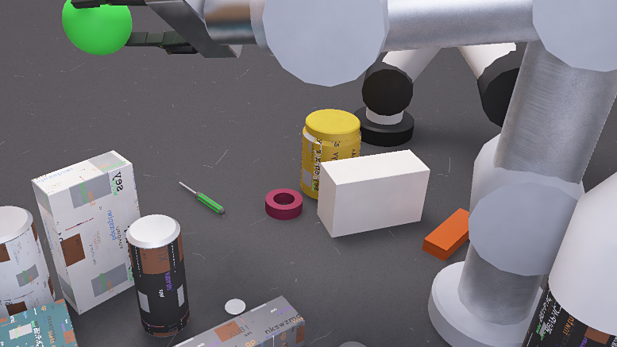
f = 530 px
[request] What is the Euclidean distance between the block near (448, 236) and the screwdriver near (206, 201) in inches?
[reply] Roughly 13.8 in.
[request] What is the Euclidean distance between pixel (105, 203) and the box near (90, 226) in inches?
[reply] Roughly 1.1 in.
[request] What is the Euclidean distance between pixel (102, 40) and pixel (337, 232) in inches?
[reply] Roughly 15.2 in.
